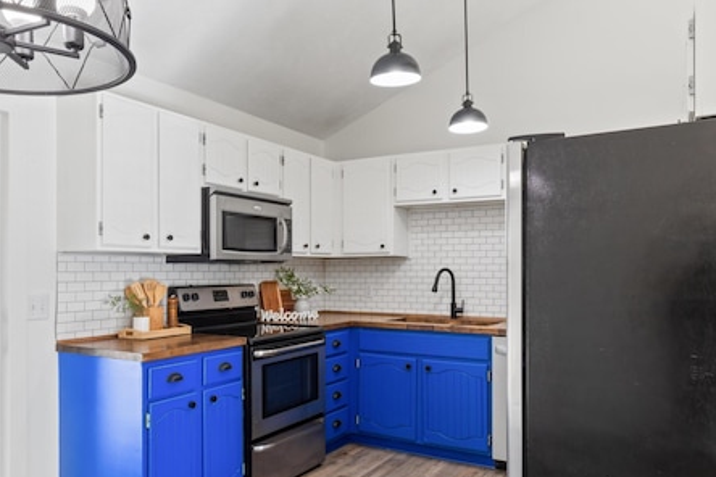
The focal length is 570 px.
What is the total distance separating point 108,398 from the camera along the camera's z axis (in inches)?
105

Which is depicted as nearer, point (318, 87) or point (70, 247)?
point (70, 247)

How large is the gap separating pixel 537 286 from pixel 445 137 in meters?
3.06

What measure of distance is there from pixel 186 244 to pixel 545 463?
89.6 inches

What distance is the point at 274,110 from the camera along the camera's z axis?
4.44m

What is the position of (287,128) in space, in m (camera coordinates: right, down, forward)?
(-0.59, -0.92, 4.80)

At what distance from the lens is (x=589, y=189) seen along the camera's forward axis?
1738 mm

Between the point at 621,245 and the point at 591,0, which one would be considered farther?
the point at 591,0

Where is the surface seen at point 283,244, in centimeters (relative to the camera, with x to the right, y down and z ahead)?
(-53, 4, 402)

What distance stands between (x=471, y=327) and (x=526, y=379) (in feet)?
6.81

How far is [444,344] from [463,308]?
0.72 meters

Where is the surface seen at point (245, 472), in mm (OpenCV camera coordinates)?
(-627, 1308, 3130)

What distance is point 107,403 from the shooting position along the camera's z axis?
267cm

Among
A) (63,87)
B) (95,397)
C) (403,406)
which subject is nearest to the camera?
(63,87)

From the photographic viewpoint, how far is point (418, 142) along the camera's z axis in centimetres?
481

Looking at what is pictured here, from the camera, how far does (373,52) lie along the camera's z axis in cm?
419

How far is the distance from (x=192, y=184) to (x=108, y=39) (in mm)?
2185

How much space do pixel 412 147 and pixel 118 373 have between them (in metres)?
3.05

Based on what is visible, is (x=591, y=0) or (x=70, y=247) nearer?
(x=70, y=247)

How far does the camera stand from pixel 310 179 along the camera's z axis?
4444mm

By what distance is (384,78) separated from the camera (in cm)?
250

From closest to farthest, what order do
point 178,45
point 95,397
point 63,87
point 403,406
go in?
point 63,87
point 95,397
point 178,45
point 403,406

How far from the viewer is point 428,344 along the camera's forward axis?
13.0 feet
